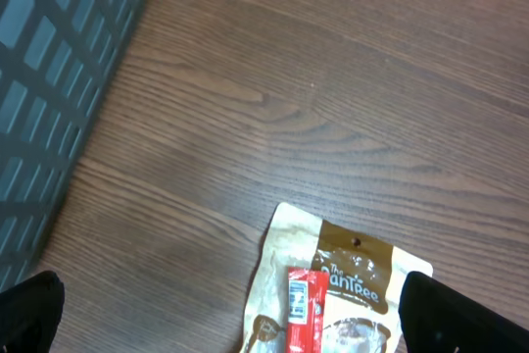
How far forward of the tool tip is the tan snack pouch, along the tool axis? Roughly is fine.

~6 inches.

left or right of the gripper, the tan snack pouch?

Right.

